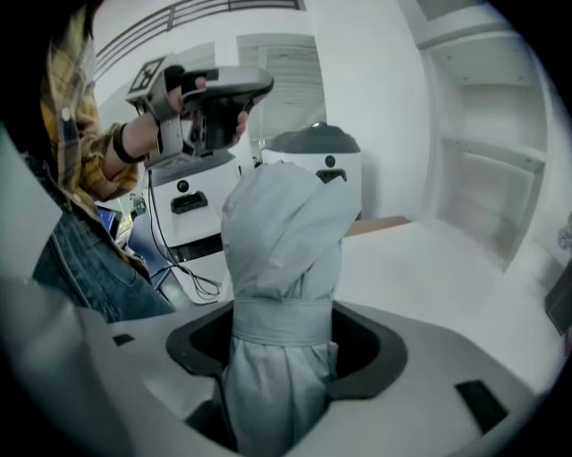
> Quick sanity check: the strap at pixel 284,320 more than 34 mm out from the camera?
yep
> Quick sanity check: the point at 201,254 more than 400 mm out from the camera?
yep
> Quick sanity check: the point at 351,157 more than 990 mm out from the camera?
nope
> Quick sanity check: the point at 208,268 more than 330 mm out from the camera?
yep
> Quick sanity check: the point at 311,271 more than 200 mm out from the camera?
nope
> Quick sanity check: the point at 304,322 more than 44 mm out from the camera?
yep
